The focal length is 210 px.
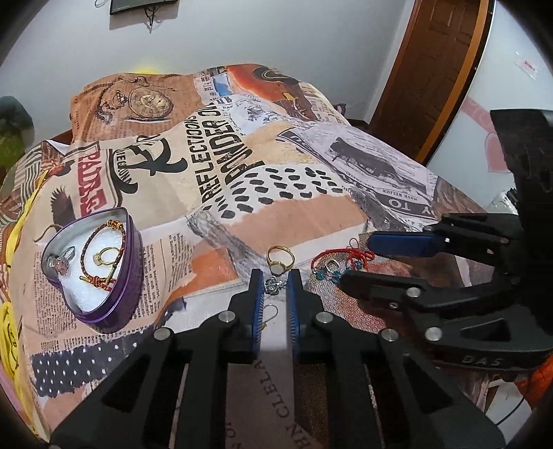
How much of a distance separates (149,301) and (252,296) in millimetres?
97

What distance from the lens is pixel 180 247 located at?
0.545 feet

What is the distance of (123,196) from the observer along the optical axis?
19.1cm

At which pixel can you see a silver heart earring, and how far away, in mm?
[272, 285], 124 mm

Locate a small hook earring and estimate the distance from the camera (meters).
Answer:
(271, 311), 0.113 meters

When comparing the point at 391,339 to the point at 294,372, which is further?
the point at 294,372

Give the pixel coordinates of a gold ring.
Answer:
[281, 258]

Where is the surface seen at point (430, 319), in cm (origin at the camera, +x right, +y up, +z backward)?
(6.7, -4.1, -6.8)

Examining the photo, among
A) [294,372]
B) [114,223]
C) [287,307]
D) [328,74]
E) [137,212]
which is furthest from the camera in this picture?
[328,74]

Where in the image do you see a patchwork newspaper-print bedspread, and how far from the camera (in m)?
(241, 166), 0.206 m

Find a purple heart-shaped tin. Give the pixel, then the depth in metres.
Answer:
(132, 262), 0.132 metres

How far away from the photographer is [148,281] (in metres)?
0.145

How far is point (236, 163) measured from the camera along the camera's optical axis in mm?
221

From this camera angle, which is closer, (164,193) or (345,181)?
(164,193)

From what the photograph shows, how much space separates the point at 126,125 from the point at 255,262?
1.527 ft

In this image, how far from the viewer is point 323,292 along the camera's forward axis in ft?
0.405

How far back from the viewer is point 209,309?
10.7 cm

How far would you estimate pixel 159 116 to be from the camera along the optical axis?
42.1 centimetres

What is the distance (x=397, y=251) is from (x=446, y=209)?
0.204 metres

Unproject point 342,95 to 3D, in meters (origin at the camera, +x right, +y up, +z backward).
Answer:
(0.621, 1.207, -1.667)

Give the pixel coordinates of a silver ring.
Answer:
(63, 261)

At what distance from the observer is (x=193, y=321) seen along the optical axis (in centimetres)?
10.1

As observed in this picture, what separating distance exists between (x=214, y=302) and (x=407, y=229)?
184mm
